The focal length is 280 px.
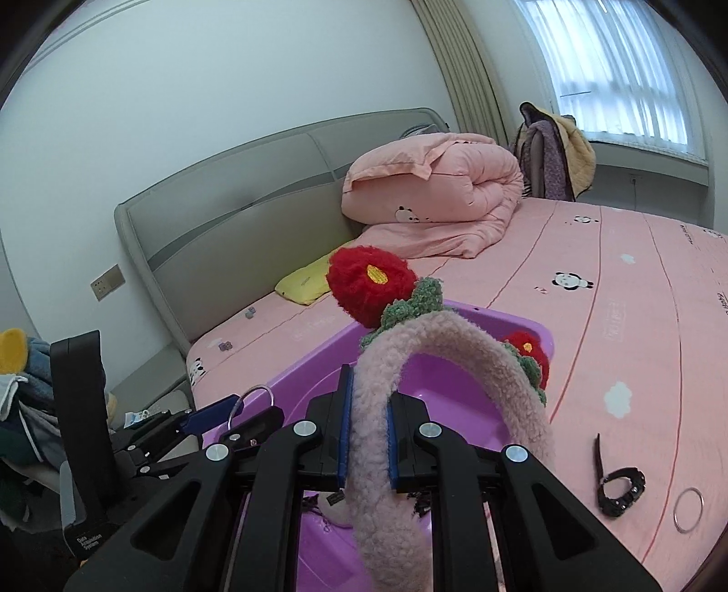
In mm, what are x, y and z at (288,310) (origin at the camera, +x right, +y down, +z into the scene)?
(-265, -2, 932)

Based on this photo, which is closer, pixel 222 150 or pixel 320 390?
pixel 320 390

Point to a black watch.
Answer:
(619, 490)

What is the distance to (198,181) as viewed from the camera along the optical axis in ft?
2.93

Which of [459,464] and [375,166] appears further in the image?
[375,166]

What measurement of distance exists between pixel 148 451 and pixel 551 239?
1.15 metres

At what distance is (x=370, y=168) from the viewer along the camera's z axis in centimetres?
92.1

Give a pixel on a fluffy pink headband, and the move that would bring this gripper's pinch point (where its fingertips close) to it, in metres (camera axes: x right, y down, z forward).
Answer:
[460,345], offset (0.043, -0.020, -0.003)

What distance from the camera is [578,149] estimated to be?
1086mm

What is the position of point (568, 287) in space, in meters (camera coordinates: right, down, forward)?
(0.531, -0.062, 0.590)

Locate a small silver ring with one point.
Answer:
[689,509]

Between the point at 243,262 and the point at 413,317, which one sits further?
the point at 243,262

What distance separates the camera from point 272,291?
1116 mm

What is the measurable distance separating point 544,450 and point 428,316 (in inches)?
3.38

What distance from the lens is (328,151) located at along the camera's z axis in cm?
117.0

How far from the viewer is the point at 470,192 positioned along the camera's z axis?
0.83m

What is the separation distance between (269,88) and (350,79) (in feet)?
1.77

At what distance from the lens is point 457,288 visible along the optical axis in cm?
75.6

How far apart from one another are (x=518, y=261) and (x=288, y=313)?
769mm

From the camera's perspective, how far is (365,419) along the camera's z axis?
9.3 cm
